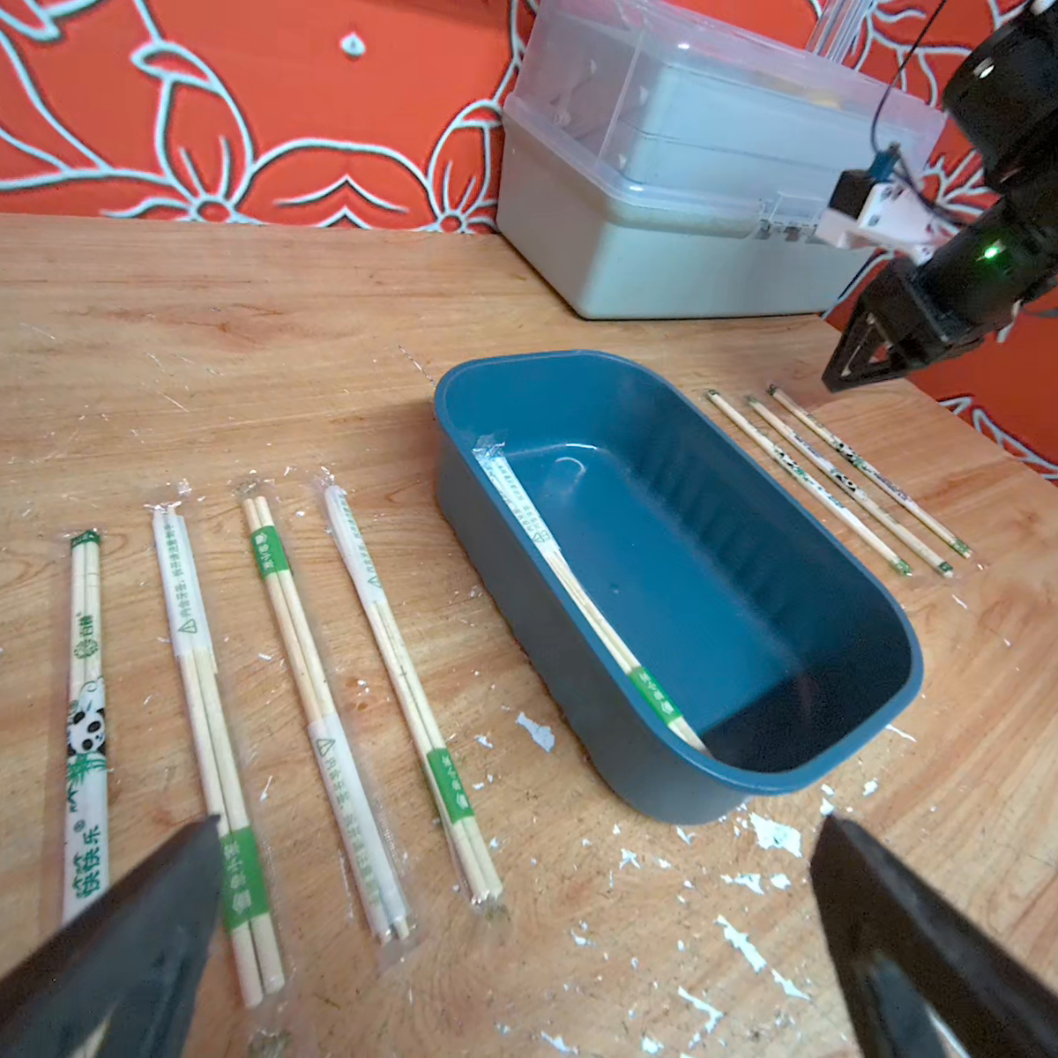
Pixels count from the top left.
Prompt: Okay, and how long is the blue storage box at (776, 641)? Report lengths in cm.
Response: 24.9 cm

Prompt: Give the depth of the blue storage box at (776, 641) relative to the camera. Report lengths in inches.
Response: 12.6 in

